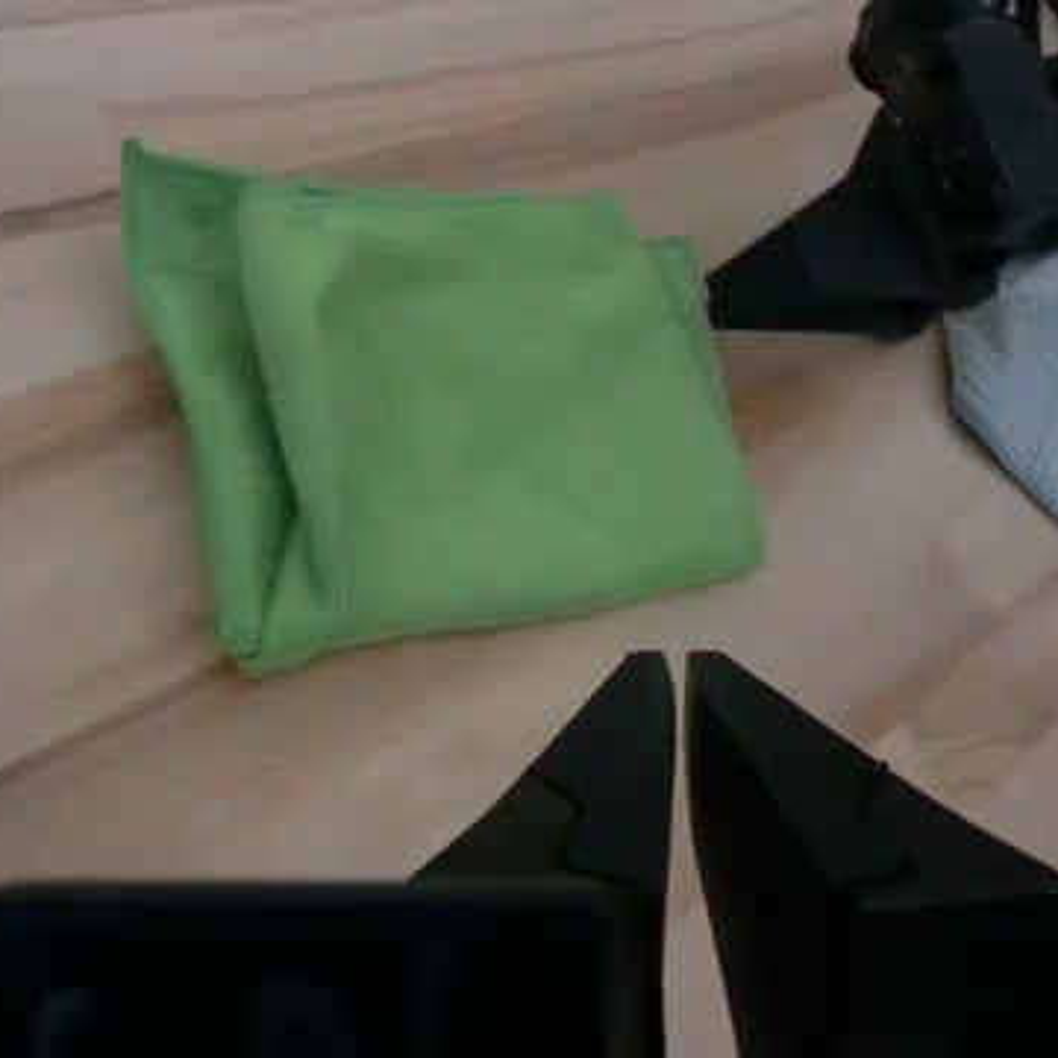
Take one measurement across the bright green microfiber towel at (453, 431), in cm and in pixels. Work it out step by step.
Physical span ≈ 14.3 cm
Edges: (401, 193), (496, 624)
Span in pixels = √((496 − 401)² + (624 − 193)²) = 441 px
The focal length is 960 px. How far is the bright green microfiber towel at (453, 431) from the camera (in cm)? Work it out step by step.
Depth = focal length × physical span / span in pixels = 960 × 14.3 / 441 = 31.1 cm
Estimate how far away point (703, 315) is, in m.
0.369
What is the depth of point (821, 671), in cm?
35.7
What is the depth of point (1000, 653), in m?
0.404
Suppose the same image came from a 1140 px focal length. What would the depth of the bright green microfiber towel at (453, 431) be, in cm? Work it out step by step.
Depth = focal length × physical span / span in pixels = 1140 × 14.3 / 441 = 37.0 cm
